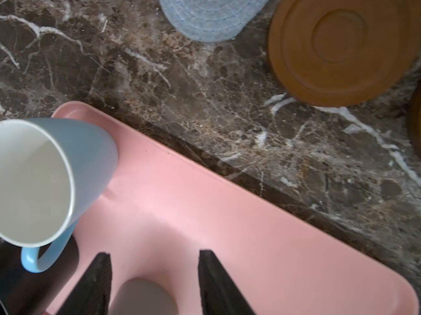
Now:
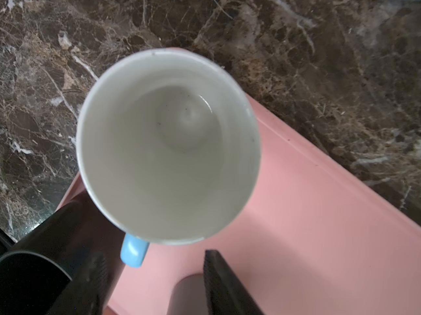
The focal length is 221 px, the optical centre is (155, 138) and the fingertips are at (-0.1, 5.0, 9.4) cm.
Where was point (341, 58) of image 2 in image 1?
[189, 87]
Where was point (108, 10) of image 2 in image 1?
[26, 81]
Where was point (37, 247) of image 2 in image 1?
out of view
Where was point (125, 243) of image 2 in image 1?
[23, 255]
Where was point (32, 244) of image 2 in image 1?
out of view
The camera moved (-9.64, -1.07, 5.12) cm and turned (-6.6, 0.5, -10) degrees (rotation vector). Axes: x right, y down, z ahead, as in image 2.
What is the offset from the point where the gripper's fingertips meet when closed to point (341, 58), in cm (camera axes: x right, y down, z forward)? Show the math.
Same point in image 1: (189, 87)
Lens distortion: small
Without the rotation = (189, 87) rotated by (6.6, -0.5, 10) degrees = (199, 66)
Shift in x = 199 - 341 = -142 px
Pixels from centre = 199 - 155 = 44 px
Depth = (focal length * move right - pixels from centre * move ahead) / shift = (221 * (-9.64) - 44 * 5.12) / (-142) = (-2130.44 - 225.28) / (-142) = -2355.72 / (-142) = 16.6 cm
Right of the camera: about 14.0 cm
Down from the camera: about -5.7 cm
Offset = (right, down, depth) - fingertips = (14.0, -5.7, 16.6) - (-0.1, 5.0, 9.4) = (14.1, -10.7, 7.2) cm
Would closing now pinch that exact spot? no
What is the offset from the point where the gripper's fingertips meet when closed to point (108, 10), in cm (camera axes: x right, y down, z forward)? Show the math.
Same point in image 1: (26, 81)
Lens distortion: small
Without the rotation = (26, 81) rotated by (6.6, -0.5, 10) degrees = (32, 29)
Shift in x = 32 - 108 = -76 px
Pixels from centre = 32 - 155 = -123 px
Depth = (focal length * move right - pixels from centre * move ahead) / shift = (221 * (-9.64) - (-123) * 5.12) / (-76) = (-2130.44 - (-629.76)) / (-76) = -1500.68 / (-76) = 19.7 cm
Right of the camera: about -4.2 cm
Down from the camera: about -10.8 cm
Offset = (right, down, depth) - fingertips = (-4.2, -10.8, 19.7) - (-0.1, 5.0, 9.4) = (-4.1, -15.8, 10.3) cm
Would closing now pinch that exact spot? no
